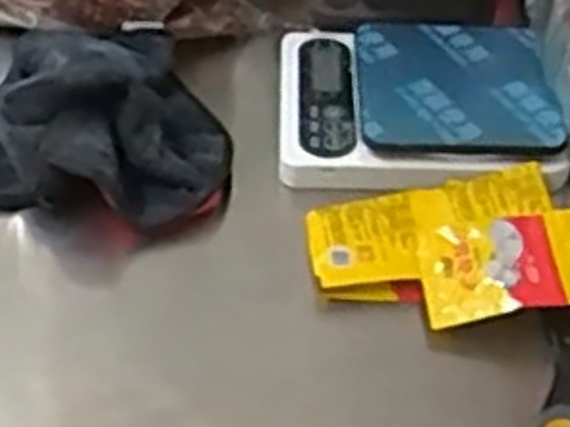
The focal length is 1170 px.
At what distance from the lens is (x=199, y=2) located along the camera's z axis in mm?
775

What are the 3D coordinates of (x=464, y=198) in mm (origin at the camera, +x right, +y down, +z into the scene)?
(102, -9, 660)

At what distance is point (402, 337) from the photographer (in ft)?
2.033

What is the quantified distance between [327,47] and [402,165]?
12.9 centimetres

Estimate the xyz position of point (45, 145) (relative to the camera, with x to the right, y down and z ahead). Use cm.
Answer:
(-13.3, -3.8, 66.4)

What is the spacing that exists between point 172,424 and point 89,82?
0.204m

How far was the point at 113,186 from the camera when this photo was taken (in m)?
0.644

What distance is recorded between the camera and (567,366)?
0.589m

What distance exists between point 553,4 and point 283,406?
29.8cm

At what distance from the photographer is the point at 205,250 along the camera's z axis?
2.171ft

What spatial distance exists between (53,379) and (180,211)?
12.7cm

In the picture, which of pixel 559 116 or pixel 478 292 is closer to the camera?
pixel 478 292

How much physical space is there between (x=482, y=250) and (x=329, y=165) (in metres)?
0.110

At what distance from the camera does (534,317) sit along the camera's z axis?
0.617 meters

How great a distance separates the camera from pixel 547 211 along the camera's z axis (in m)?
0.643

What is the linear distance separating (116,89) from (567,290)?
0.885 ft

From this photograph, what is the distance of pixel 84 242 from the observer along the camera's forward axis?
66.5 cm

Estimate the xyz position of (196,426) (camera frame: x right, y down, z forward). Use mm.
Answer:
(-42, 102, 570)

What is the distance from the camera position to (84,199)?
66.7 centimetres

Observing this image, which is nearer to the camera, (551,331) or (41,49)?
(551,331)
